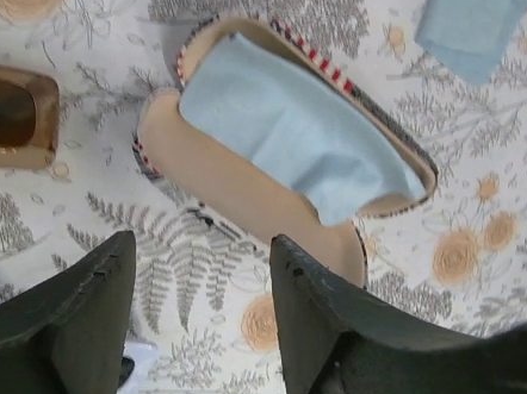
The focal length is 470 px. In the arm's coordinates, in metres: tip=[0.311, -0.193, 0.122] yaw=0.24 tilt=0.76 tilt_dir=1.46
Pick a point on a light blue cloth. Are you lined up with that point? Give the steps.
Light blue cloth: at (259, 104)
Going straight down, the gripper lands at: (139, 186)
Offset right in the image ~ 0.059 m
Offset up in the image ~ 0.045 m
Image right, in the arm's axes = (cos(yaw), sin(yaw)) = (cos(0.24), sin(0.24)) = (0.971, 0.238)
Image up, in the arm's axes = (-sin(yaw), cos(yaw)) = (-0.238, 0.971)
Move = offset right * image right + offset up * image up = 0.059 * (0.971, 0.238) + 0.045 * (-0.238, 0.971) = (0.047, 0.058) m
New position = tip + move = (0.311, -0.193) + (0.047, 0.058) = (0.358, -0.135) m
Length of the move = sqrt(0.047**2 + 0.058**2) = 0.075 m
Lined up (within 0.02 m)? 0.075 >= 0.02, so no
